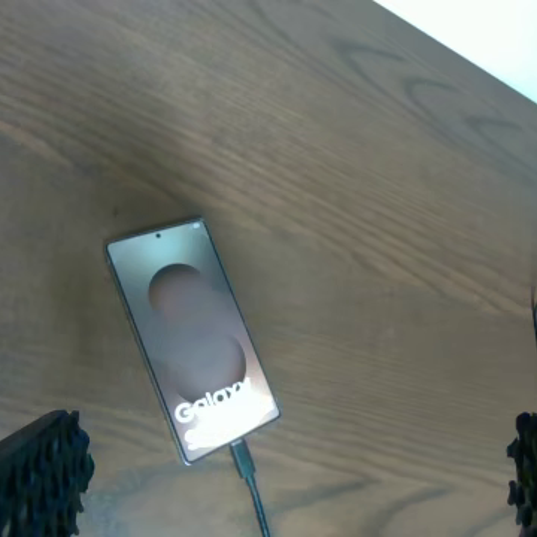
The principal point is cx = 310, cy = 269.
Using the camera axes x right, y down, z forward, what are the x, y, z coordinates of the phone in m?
[-0.084, 0.047, 0.344]

